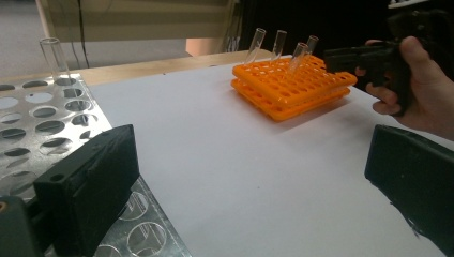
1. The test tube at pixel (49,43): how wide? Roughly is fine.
Something like 15 mm.
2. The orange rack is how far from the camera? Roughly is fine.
About 359 mm from the camera.
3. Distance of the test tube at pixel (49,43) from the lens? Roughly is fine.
Estimated at 202 mm.
